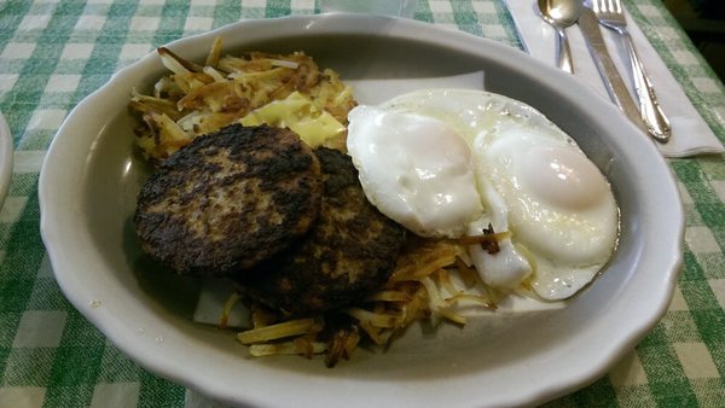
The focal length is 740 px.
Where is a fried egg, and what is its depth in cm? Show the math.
Pixel: (488, 184)
Endpoints: (351, 111), (612, 251)
Size in pixels = sqrt((612 - 351)^2 + (251 - 111)^2) = 296 px
Physical size ≈ 14.5 cm
Depth = focal length * physical size / size in pixels = 740 * 14.5 / 296 = 36.2 cm
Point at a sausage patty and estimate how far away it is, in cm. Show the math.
Pixel: (228, 199)
Endpoints: (139, 238), (318, 163)
Size in pixels = sqrt((318 - 139)^2 + (238 - 163)^2) = 194 px
Physical size ≈ 8.4 cm
Depth = focal length * physical size / size in pixels = 740 * 8.4 / 194 = 32.0 cm
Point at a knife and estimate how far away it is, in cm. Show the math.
Pixel: (608, 68)
Endpoints: (581, 9), (645, 133)
Size in pixels = sqrt((645 - 581)^2 + (133 - 9)^2) = 140 px
Physical size ≈ 8.8 cm
Depth = focal length * physical size / size in pixels = 740 * 8.8 / 140 = 46.5 cm
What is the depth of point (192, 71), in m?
0.392
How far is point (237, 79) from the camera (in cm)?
39.3
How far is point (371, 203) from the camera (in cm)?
33.7
